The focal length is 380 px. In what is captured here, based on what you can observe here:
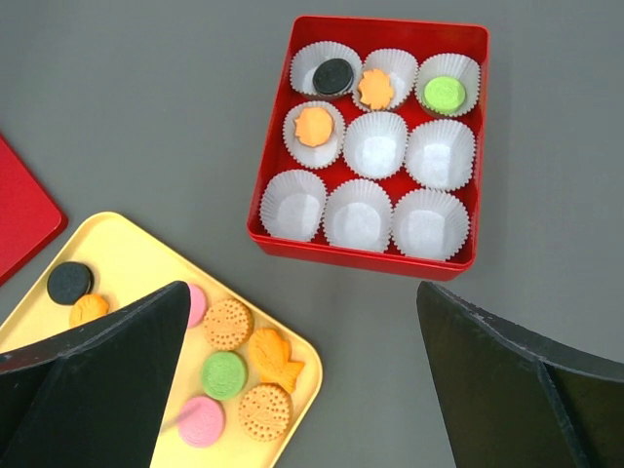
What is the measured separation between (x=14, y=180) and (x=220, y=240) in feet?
0.89

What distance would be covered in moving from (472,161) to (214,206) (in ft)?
0.88

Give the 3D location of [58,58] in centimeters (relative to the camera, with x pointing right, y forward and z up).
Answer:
(-33.7, 50.1, 23.8)

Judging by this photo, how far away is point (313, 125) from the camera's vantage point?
0.41 metres

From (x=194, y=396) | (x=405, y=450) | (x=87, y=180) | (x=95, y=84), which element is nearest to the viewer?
(x=405, y=450)

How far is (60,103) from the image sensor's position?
47.9cm

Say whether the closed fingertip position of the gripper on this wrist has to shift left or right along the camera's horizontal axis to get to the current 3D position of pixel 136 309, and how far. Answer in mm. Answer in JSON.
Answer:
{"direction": "left", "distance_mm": 47}

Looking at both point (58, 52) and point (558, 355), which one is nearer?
point (558, 355)

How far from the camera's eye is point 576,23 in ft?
1.42

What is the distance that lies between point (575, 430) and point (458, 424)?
0.05 metres

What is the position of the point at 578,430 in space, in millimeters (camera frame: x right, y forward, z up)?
(43, 61, -31)

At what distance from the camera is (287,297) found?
1.247ft

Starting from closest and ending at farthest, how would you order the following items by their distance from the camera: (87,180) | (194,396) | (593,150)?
(194,396)
(593,150)
(87,180)

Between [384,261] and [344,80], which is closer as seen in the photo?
[384,261]

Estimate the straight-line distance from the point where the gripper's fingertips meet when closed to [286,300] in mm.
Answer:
235

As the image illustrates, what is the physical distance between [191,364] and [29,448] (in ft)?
1.05

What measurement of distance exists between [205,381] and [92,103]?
14.51 inches

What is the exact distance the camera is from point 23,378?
0.209 feet

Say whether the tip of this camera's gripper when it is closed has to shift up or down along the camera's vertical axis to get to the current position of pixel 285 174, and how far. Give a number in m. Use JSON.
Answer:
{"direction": "up", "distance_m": 0.084}

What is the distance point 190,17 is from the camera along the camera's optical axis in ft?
1.63

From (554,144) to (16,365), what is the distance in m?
0.46

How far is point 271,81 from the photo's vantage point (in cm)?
45.3

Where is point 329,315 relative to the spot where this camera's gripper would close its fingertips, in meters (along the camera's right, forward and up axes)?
(0.020, 0.222, -0.056)

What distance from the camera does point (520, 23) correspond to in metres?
0.44

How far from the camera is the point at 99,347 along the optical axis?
0.09 metres

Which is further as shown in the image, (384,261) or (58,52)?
(58,52)

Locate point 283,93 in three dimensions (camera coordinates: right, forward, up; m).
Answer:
(-0.030, 0.398, 0.151)
